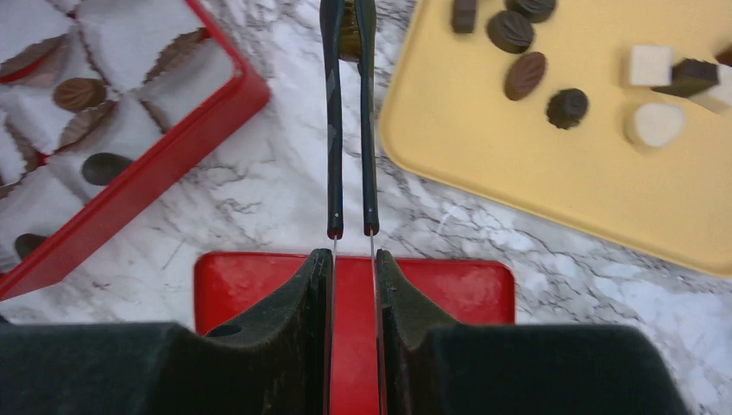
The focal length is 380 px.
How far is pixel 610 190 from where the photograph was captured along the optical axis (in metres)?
0.284

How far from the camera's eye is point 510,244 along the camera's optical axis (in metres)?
0.292

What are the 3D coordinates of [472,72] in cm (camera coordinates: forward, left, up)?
(28.0, -7.8, 10.3)

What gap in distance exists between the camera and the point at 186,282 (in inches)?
11.83

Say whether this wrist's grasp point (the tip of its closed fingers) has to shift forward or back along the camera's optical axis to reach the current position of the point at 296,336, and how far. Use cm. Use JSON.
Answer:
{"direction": "back", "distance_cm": 7.9}

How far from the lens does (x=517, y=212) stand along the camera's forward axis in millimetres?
290

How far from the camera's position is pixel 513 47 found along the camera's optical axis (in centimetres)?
26.9

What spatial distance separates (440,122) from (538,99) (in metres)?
0.075

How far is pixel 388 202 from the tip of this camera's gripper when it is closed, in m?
0.146

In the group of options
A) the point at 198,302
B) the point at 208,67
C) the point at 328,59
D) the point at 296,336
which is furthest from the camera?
the point at 198,302

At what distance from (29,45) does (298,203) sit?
0.226 metres

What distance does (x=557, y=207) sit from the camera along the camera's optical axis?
0.938 ft

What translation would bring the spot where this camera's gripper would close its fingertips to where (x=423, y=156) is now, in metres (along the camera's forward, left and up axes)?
(0.136, -0.047, 0.059)

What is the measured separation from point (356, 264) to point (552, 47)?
22.1 centimetres

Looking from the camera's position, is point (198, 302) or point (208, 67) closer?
point (208, 67)

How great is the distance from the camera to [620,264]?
291 millimetres

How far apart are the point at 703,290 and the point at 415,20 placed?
0.305m

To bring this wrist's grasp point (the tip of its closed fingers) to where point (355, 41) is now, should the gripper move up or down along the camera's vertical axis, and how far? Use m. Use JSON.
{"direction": "up", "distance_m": 0.091}

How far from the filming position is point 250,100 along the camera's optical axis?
0.261 metres

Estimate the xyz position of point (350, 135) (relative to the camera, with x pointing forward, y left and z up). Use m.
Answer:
(0.288, 0.014, 0.057)

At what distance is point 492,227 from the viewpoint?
0.955 ft

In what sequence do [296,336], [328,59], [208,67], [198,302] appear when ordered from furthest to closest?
[198,302] → [208,67] → [328,59] → [296,336]

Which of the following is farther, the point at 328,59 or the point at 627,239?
the point at 627,239

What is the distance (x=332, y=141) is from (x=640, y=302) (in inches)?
11.37

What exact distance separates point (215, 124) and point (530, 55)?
226 millimetres

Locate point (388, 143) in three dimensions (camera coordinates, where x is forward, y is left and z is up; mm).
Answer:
(281, -16, 49)
